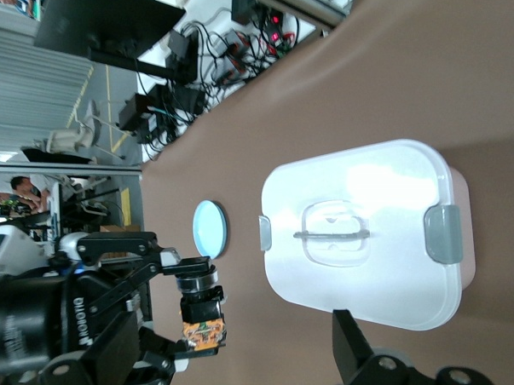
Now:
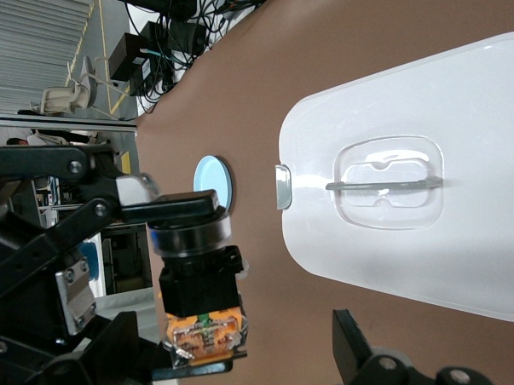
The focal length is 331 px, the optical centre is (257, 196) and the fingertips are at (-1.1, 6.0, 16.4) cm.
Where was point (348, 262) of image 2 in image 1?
[312, 292]
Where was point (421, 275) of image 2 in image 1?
[359, 300]
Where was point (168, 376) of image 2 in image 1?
[183, 357]
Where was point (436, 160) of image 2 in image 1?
[365, 219]
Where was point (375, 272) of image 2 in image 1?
[330, 298]
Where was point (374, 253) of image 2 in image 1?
[329, 284]
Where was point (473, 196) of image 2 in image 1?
[387, 244]
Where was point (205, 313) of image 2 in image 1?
[203, 321]
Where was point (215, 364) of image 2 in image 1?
[208, 350]
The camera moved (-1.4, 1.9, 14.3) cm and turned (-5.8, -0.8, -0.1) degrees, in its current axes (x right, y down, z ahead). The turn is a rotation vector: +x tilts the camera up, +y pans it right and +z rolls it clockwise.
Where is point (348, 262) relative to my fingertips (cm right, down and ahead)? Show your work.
In image 1: (312, 292)
Lens distortion: small
Without the rotation = (312, 292) rotated by (5.8, 0.8, 0.1) degrees = (315, 257)
Shift in x = 315 - 348 = -33 px
Pixels from centre = 315 - 257 = 58 px
Depth = (focal length * move right - pixels from centre * move ahead) / shift = (331 * (-1.4) - 58 * 14.3) / (-33) = (-463.4 - 829.4) / (-33) = -1292.8 / (-33) = 39.2 cm
Right of the camera = (x - centre x) * depth / focal length = (348 - 257) * 39.2 / 331 = 10.8 cm
Down from the camera = (y - centre y) * depth / focal length = (262 - 196) * 39.2 / 331 = 7.8 cm
From the fingertips = (right, down, depth) - fingertips = (10.8, 7.8, 39.2) - (-1.1, 6.0, 16.4) = (11.9, 1.8, 22.8) cm
Between the fingers? no
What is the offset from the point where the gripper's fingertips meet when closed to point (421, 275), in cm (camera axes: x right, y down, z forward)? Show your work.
In image 1: (359, 300)
Lens distortion: small
Without the rotation = (359, 300) rotated by (5.8, 0.8, 0.1) degrees = (361, 265)
Shift in x = 361 - 421 = -60 px
Pixels from centre = 361 - 257 = 104 px
Depth = (focal length * move right - pixels from centre * move ahead) / shift = (331 * (-1.4) - 104 * 14.3) / (-60) = (-463.4 - 1487.2) / (-60) = -1950.6 / (-60) = 32.5 cm
Right of the camera: about 16.3 cm
Down from the camera: about 7.9 cm
From the fingertips = (right, down, depth) - fingertips = (16.3, 7.9, 32.5) - (-1.1, 6.0, 16.4) = (17.4, 1.9, 16.1) cm
Between the fingers? no
